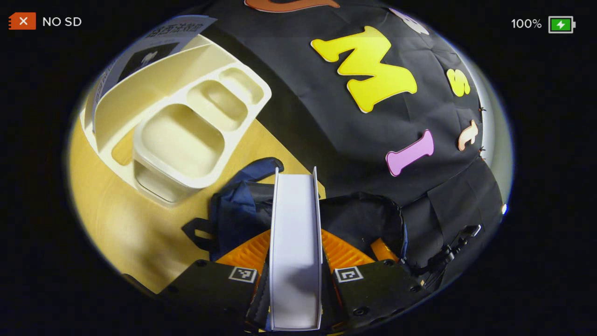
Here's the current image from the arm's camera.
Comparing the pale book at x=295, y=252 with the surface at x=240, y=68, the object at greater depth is the surface at x=240, y=68.
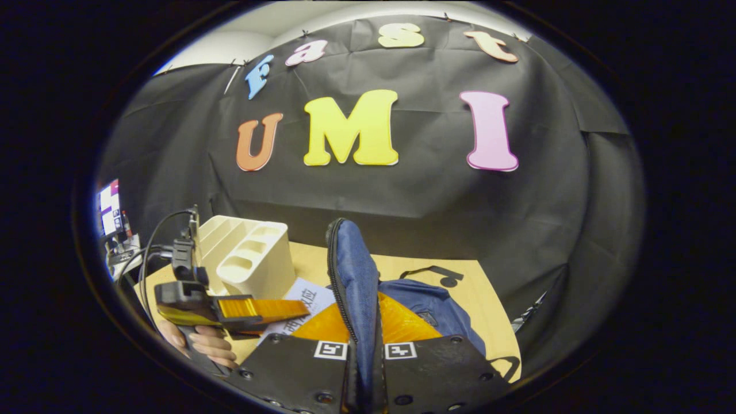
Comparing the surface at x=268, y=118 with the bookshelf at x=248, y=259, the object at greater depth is the surface at x=268, y=118.
